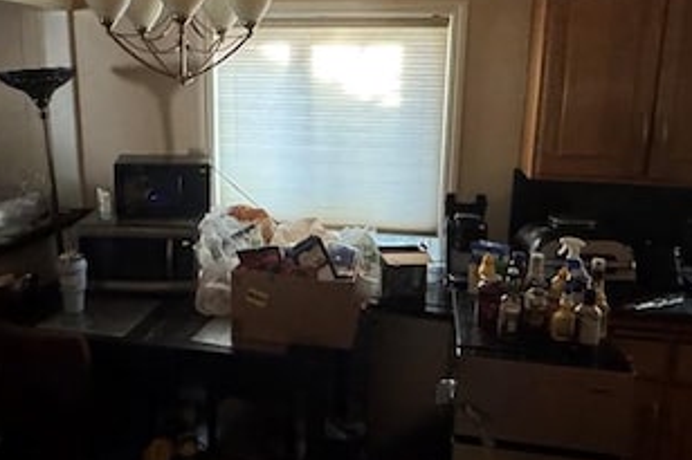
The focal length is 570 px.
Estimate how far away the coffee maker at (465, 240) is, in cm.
238.5
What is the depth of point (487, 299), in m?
1.85
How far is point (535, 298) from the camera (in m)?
1.76
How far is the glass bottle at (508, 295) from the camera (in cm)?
175.7
